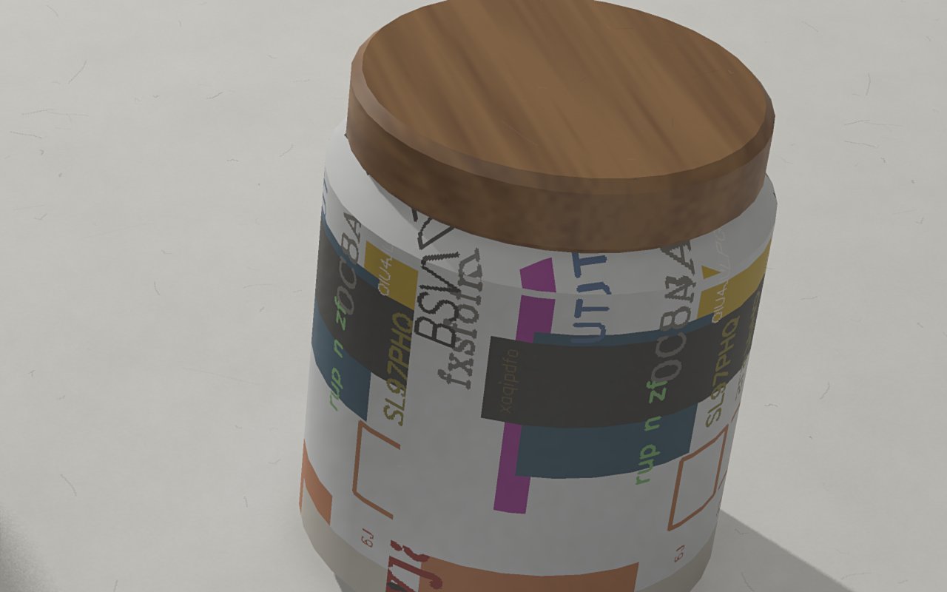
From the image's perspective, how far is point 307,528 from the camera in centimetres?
46.9

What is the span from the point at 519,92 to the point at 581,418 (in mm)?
60

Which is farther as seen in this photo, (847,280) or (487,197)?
(847,280)

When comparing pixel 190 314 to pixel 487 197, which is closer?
pixel 487 197

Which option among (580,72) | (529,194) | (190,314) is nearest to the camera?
(529,194)

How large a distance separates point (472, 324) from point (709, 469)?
6.4cm

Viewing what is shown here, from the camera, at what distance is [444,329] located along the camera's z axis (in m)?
0.415

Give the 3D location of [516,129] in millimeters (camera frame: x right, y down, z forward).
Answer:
(7, -29, 413)

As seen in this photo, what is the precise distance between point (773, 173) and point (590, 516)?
0.222 metres

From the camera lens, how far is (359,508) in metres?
0.447

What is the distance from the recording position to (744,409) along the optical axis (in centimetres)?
53.5

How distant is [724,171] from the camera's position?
41.1 cm

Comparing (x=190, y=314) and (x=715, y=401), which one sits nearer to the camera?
(x=715, y=401)

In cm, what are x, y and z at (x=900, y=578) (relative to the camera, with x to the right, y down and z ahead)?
(8.8, 5.8, 48.7)

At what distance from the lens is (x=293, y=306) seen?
0.553 m

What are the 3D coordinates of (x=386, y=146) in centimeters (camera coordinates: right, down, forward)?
(-1.5, -2.6, 41.3)

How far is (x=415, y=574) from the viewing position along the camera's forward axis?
44.4 centimetres

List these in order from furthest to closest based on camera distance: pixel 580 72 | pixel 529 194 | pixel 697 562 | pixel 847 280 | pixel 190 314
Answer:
pixel 847 280 > pixel 190 314 > pixel 697 562 > pixel 580 72 > pixel 529 194

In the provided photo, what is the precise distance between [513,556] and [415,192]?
0.240 ft

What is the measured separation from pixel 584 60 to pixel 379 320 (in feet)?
0.209

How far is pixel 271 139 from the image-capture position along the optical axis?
622mm

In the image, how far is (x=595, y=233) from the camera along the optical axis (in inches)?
15.92
